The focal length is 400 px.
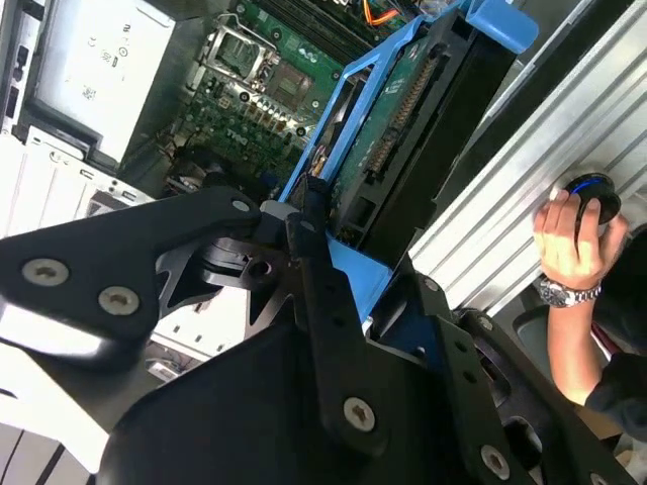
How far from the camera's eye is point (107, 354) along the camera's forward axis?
0.208ft

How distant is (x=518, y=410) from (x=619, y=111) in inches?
20.33

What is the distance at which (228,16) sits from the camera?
1.308ft

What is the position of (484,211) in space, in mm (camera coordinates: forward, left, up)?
(543, -221, 39)

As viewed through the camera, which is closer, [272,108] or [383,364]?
[383,364]

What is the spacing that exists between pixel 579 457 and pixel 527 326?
711mm

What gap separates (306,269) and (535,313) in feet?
2.373

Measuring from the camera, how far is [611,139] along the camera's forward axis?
487mm

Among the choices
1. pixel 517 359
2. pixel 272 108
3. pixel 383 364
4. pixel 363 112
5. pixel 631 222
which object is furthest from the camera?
pixel 631 222

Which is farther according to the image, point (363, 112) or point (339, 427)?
point (363, 112)

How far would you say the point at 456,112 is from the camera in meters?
0.119

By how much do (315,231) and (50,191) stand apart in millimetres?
566

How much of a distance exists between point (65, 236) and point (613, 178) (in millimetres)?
616

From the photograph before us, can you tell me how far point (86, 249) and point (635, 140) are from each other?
0.608 meters

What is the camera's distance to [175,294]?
0.332 feet

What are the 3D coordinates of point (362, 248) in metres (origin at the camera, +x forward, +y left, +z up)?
(0.128, -0.013, -0.002)

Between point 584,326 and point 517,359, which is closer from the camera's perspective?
point 517,359

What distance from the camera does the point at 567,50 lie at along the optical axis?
27.9 cm

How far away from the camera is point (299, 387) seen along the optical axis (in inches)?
2.79

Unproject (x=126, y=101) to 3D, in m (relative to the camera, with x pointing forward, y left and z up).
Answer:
(0.319, 0.156, 0.111)

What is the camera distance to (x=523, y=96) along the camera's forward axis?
297 millimetres

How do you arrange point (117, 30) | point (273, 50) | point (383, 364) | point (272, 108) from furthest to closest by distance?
point (272, 108), point (273, 50), point (117, 30), point (383, 364)

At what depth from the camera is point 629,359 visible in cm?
69.7
